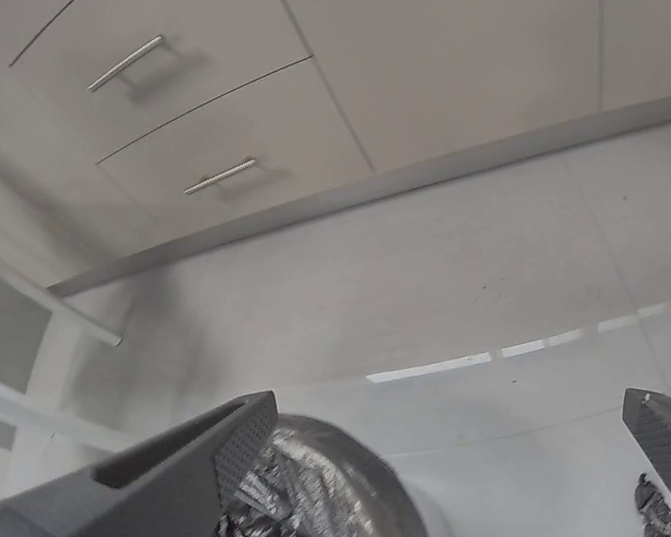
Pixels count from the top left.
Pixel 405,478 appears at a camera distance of 17.5 in.
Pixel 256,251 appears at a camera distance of 32.1 in.
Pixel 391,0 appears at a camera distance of 14.1 in.
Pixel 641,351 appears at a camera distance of 14.1 in.
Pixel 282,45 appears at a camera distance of 16.6 in.
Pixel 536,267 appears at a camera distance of 19.3 in.
